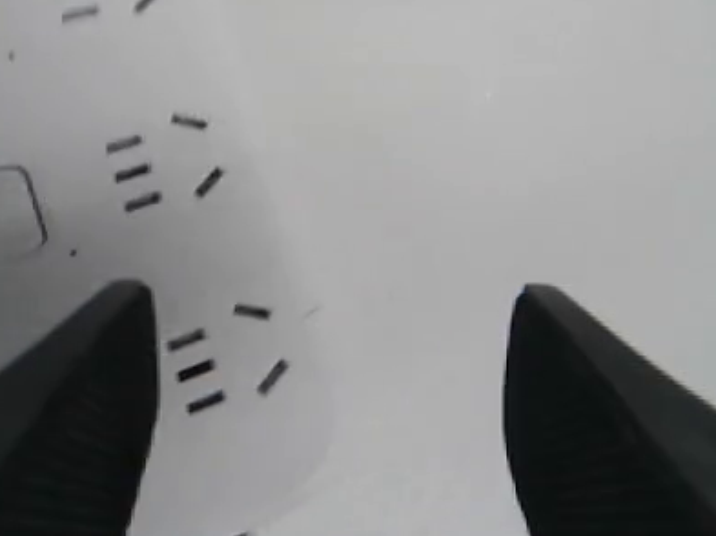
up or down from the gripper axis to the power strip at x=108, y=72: up
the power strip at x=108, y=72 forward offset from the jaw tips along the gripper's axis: 8.2 cm
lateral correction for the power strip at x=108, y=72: left
